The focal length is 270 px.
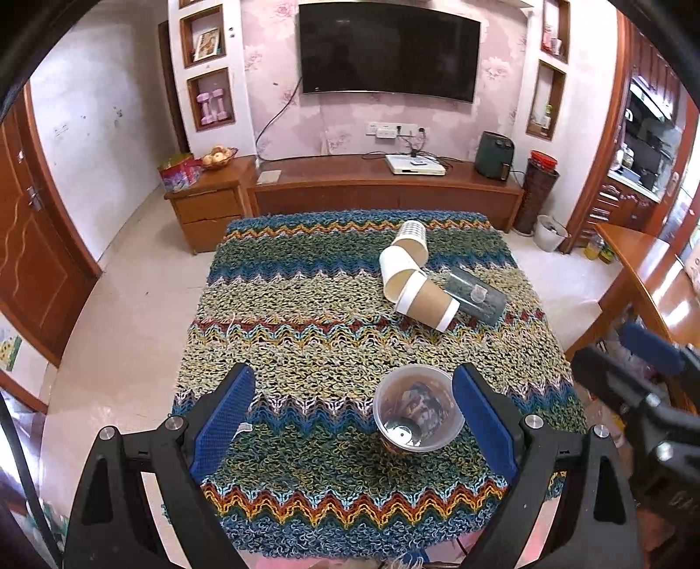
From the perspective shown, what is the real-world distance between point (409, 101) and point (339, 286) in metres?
1.529

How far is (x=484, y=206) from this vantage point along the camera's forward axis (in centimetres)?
152.2

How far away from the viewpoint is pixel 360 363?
0.380 meters

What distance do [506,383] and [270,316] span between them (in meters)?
0.395

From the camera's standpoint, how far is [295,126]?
1451mm

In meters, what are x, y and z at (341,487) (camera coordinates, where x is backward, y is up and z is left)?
(-0.265, -0.237, 0.012)

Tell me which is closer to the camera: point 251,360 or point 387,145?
point 251,360

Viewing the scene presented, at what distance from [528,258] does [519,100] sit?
3.654ft

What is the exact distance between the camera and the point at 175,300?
1286 millimetres

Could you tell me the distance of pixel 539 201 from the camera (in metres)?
1.454

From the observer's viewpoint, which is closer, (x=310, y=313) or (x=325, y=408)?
(x=325, y=408)

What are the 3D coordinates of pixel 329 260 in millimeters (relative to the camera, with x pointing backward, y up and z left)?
(-519, 63, 42)

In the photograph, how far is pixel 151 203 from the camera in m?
2.047

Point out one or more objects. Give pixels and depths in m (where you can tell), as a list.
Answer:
- clear cup (417, 409)
- knitted cloth (306, 307): 0.444 m

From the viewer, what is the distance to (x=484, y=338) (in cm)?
40.0

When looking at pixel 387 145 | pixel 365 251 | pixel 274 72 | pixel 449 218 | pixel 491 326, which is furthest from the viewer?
pixel 387 145

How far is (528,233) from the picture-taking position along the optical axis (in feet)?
5.439

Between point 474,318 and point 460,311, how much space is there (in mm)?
27
